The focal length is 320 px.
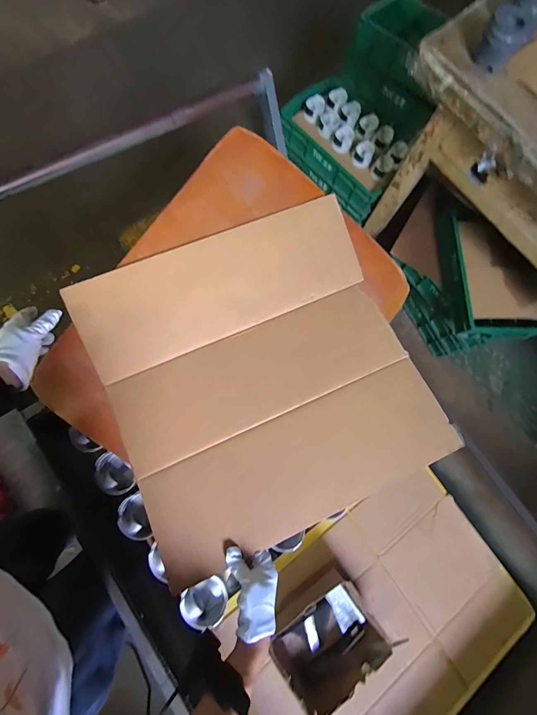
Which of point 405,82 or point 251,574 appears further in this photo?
point 405,82

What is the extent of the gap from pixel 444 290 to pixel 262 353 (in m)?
0.900

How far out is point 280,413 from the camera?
60.7 centimetres

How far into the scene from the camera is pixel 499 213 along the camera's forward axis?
2.940ft

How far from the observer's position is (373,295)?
27.72 inches

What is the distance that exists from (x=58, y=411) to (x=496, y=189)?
1190 millimetres

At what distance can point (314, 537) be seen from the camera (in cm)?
74.8

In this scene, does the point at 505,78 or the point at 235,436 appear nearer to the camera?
the point at 235,436

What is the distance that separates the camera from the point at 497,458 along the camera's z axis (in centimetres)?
147.5

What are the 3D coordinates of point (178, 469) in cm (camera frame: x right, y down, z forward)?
(-16.5, 20.5, 58.1)

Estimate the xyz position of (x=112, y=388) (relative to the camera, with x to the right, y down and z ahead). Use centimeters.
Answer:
(-29.9, 5.9, 60.9)

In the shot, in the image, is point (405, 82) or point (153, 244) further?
point (405, 82)

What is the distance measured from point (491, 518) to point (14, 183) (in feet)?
3.709

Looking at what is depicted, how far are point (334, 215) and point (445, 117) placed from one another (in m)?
0.503

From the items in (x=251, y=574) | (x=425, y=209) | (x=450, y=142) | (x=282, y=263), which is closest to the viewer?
(x=251, y=574)

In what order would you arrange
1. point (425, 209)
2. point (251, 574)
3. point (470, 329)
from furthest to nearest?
1. point (425, 209)
2. point (470, 329)
3. point (251, 574)

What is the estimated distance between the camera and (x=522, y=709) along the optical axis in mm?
656

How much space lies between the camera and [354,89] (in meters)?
1.207

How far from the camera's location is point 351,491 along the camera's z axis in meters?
0.567

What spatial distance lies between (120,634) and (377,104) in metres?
1.739

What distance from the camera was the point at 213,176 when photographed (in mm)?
615

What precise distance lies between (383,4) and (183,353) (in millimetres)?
1364

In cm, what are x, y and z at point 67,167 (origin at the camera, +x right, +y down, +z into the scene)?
(-31.2, -29.5, 49.4)
